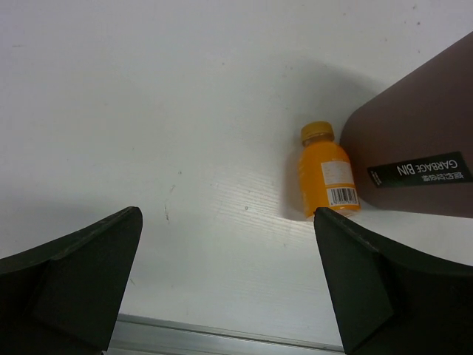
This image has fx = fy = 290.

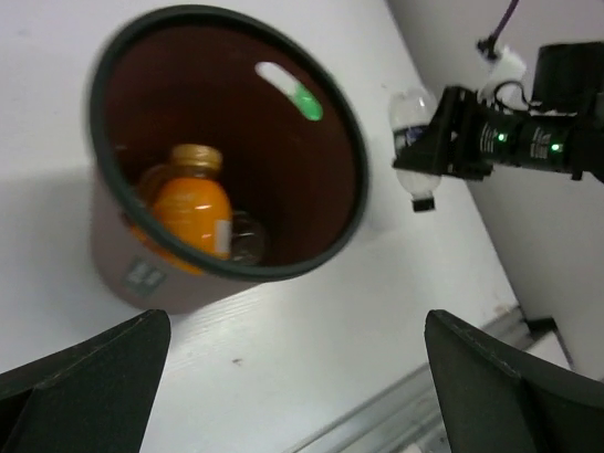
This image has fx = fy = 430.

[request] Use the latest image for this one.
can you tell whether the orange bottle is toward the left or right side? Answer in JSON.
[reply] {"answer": "left"}
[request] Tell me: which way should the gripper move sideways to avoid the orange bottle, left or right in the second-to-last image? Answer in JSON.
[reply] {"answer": "left"}
